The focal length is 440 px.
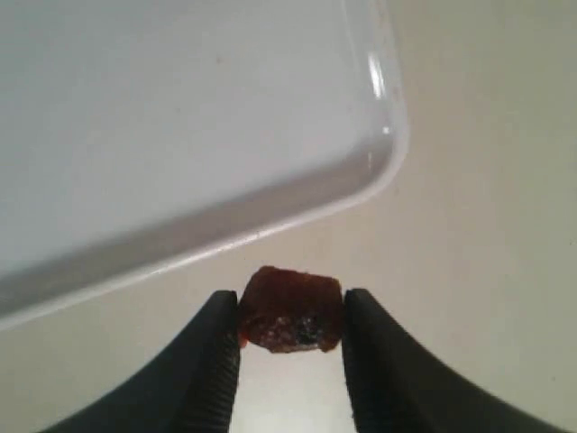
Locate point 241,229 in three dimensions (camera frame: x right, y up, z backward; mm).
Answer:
(-20, -14, -197)

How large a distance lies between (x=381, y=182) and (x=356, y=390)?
0.366 feet

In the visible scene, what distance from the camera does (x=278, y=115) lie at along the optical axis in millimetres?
184

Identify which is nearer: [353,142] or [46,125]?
[46,125]

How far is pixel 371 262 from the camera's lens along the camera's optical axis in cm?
22.6

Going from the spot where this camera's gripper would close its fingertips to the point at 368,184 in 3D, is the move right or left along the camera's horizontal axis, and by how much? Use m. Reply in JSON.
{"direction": "right", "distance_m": 0.035}

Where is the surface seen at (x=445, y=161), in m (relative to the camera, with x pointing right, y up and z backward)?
(0.075, 0.017, -0.211)

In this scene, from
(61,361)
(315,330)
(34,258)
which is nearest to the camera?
(315,330)

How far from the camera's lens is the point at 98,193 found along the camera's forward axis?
18.3 cm

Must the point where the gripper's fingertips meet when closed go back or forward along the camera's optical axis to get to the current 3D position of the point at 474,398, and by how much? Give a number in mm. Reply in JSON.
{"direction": "back", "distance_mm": 51}

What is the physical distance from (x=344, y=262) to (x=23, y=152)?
14.8 cm

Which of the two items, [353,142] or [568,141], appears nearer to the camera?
[353,142]

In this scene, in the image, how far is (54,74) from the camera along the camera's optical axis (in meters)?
0.162

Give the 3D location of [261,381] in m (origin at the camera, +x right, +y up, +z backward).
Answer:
(-0.014, -0.100, -0.245)

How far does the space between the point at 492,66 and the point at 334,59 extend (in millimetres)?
73

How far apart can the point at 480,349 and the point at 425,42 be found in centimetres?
18.6

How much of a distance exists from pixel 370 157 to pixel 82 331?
156mm

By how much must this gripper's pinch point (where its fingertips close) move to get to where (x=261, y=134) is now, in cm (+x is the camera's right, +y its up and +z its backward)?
(-1.2, 6.1, -6.6)

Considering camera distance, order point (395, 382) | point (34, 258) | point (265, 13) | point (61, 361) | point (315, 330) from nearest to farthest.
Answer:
point (395, 382) < point (315, 330) < point (265, 13) < point (34, 258) < point (61, 361)

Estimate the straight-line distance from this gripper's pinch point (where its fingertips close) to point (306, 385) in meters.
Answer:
0.151

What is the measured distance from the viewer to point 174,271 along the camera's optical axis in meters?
0.206

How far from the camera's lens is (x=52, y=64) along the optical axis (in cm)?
16.0

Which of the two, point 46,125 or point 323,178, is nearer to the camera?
point 46,125

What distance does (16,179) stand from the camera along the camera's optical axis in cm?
17.4

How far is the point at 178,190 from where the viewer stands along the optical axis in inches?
7.44

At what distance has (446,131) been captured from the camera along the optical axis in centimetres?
20.4

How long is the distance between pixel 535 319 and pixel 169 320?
8.37 inches
